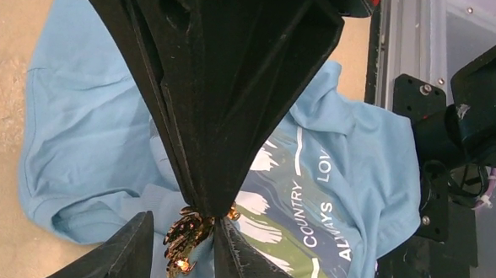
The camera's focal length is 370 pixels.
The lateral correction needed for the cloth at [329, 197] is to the right.
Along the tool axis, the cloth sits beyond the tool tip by 14cm.
